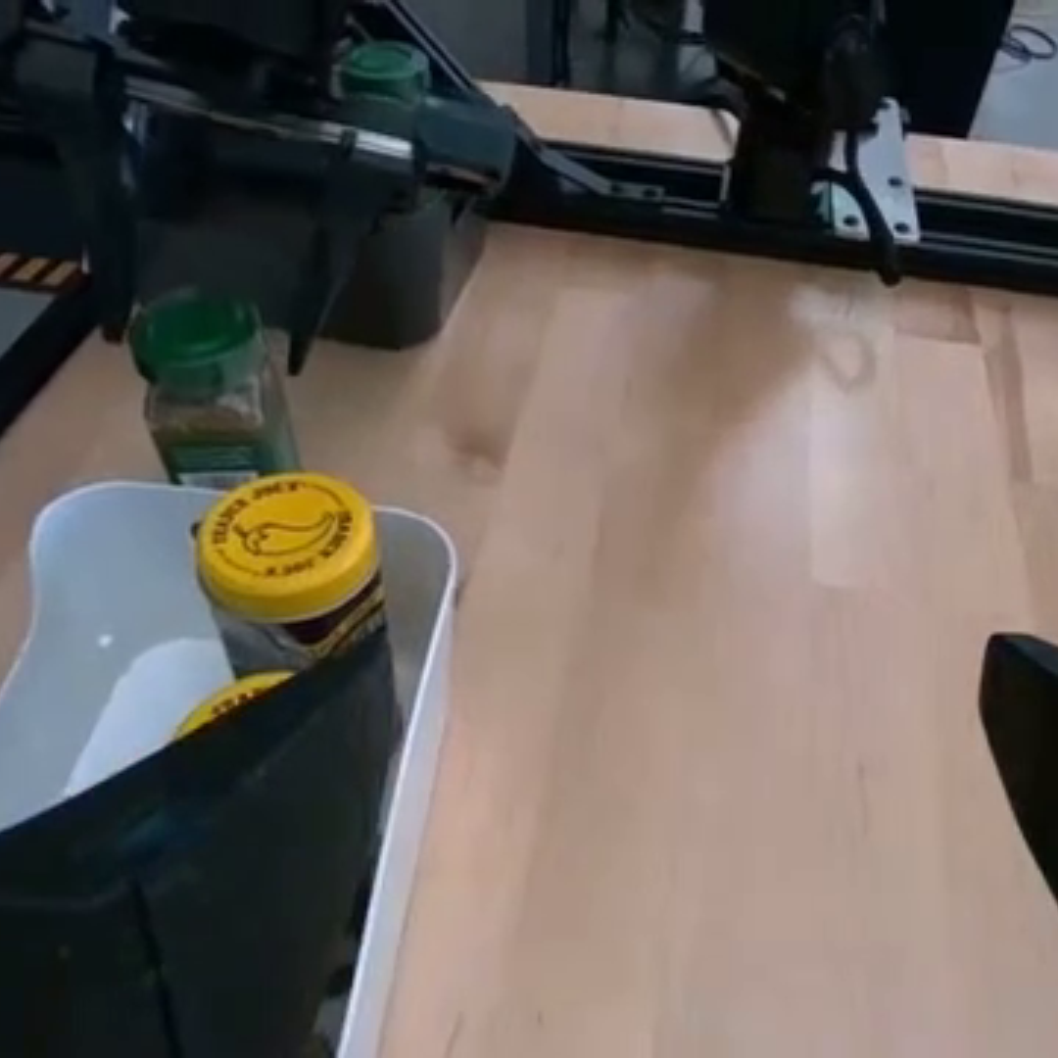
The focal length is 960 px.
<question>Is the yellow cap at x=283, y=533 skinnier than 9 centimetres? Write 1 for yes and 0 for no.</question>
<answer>1</answer>
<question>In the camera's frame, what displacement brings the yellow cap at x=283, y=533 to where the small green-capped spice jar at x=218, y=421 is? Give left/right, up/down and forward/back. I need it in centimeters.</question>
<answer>4.9 left, 4.0 up, 8.1 forward</answer>
